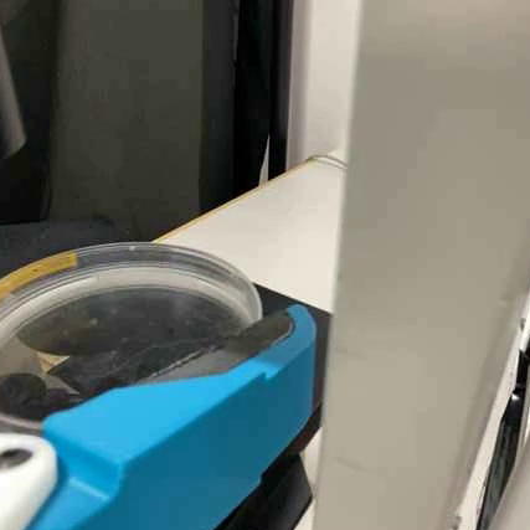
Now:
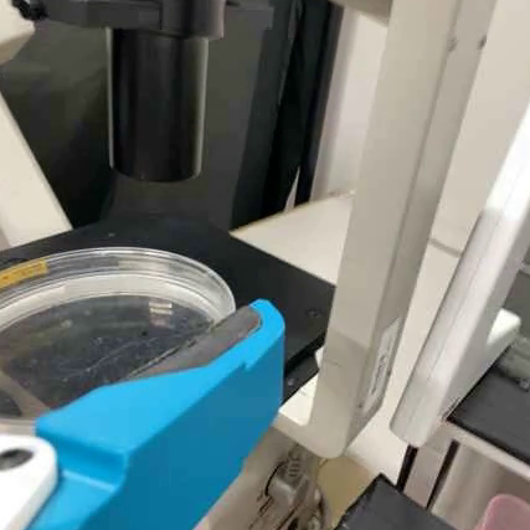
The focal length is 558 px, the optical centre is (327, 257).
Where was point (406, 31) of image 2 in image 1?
out of view
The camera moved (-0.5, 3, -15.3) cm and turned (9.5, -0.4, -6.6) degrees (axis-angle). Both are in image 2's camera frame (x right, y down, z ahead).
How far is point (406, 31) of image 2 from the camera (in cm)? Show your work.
Same point in image 1: out of view, so can't triangulate
Depth ≈ 19.6 cm
